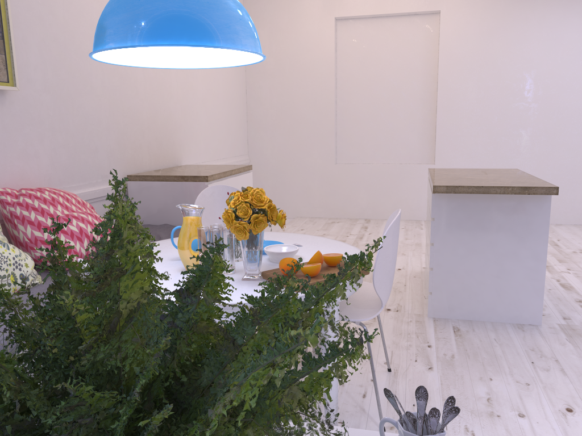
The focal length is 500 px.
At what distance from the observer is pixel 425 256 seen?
3.88 meters

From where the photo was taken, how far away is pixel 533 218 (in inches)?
114

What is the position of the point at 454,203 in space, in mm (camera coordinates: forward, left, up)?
(2982, -970, 86)

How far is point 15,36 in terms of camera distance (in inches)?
109

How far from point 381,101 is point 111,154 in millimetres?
3711

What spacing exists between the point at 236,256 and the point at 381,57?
15.7 feet

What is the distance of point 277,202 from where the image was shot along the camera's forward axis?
6697mm

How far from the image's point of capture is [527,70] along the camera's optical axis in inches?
225

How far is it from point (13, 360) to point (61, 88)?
3097 mm

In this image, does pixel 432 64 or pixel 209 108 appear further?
pixel 432 64

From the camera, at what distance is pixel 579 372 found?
242 centimetres

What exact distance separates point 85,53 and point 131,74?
56cm

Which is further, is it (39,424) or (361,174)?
(361,174)

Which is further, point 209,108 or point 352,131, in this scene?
point 352,131

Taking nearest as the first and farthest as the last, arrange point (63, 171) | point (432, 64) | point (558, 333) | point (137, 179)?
point (558, 333) < point (63, 171) < point (137, 179) < point (432, 64)

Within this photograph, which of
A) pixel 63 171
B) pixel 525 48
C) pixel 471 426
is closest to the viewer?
pixel 471 426

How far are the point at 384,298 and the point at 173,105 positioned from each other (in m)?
3.22

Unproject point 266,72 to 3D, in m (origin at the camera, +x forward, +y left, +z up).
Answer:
(6.42, 0.31, 1.86)

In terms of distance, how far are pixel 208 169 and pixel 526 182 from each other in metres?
2.42

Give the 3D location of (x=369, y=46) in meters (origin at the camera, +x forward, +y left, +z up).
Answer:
(6.20, -0.97, 2.12)

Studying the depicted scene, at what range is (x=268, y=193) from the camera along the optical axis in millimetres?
6705

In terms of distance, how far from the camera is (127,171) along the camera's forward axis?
3871 millimetres

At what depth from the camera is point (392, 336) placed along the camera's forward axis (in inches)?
113
